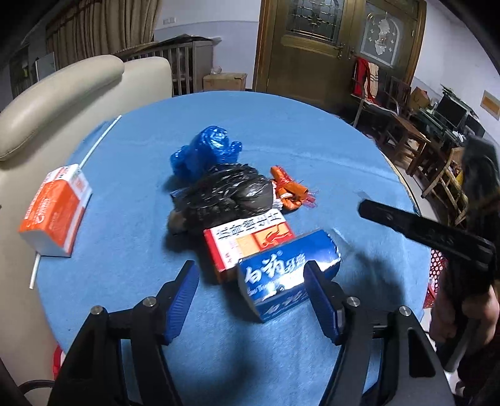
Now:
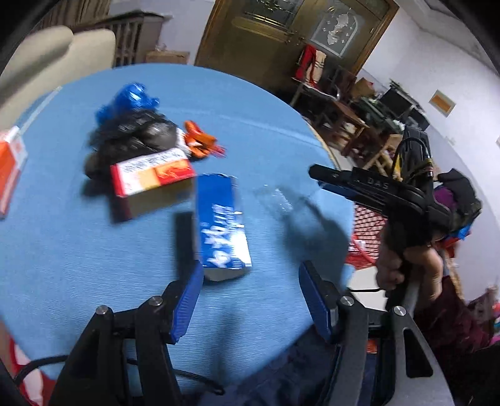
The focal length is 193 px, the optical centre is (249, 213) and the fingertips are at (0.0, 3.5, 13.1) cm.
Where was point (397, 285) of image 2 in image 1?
[447, 339]
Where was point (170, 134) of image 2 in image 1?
[267, 194]
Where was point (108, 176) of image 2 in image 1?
[198, 238]
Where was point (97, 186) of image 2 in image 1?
[181, 242]
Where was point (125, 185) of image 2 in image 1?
[223, 256]
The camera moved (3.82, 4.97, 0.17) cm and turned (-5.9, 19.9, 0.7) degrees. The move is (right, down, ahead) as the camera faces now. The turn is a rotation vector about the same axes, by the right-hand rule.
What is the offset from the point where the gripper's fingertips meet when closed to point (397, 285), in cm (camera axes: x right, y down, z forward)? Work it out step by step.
In image 1: (447, 339)
Lens distortion: too large to triangulate
Estimated depth: about 14.9 cm
Right of the camera: about 15.7 cm
Down from the camera: about 7.7 cm
From the fingertips = (right, down, depth) - fingertips = (15.7, 7.7, 14.9) - (0.0, 3.5, 13.1) = (15.7, 4.2, 1.8) cm
Would the fingertips close on that exact spot? no
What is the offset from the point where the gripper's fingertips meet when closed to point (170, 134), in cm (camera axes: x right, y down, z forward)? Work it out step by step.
In image 1: (267, 194)
Lens distortion: too large to triangulate
Estimated depth: about 19.6 cm
Right of the camera: about -9.1 cm
Down from the camera: about -9.1 cm
From the fingertips = (right, down, depth) - fingertips = (-9.1, -9.1, 19.6) - (0.0, 3.5, 13.1) = (-9.1, -12.6, 6.5) cm
Would the fingertips close on that exact spot? no
